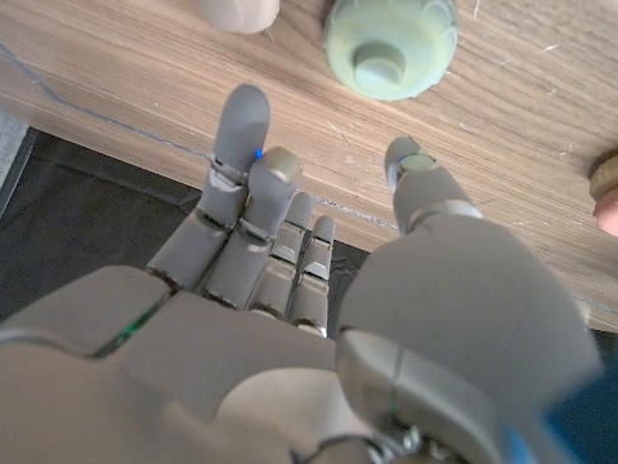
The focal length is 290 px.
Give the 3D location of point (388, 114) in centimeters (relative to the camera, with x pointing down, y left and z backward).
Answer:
(-8.0, -5.7, -21.9)

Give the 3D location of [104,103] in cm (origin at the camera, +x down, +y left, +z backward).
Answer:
(-15.1, 26.1, -35.4)

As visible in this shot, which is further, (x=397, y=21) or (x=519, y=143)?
(x=519, y=143)

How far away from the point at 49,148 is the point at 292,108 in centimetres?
67.6

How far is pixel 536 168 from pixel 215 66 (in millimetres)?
254

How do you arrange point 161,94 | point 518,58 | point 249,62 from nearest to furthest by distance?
point 518,58 < point 249,62 < point 161,94

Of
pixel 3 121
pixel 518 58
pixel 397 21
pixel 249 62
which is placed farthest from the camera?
pixel 3 121

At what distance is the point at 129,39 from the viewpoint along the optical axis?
22.1cm

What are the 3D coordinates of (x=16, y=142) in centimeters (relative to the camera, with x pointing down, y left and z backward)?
(-18.1, 64.0, -58.9)

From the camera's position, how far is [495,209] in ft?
1.029

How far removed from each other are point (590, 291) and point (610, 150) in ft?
1.363

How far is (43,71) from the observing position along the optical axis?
1.052 ft

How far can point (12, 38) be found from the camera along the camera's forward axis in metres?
0.269

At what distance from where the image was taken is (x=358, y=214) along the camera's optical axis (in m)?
0.475

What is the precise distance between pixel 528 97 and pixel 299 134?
0.570 ft

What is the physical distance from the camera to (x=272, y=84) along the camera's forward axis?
22.3cm

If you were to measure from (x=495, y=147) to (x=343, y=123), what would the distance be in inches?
4.44

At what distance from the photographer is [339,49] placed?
0.150m

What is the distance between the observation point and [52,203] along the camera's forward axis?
1.961 feet

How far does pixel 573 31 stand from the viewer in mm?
135

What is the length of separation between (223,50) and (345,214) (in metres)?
0.326

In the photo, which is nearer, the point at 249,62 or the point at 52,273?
the point at 249,62
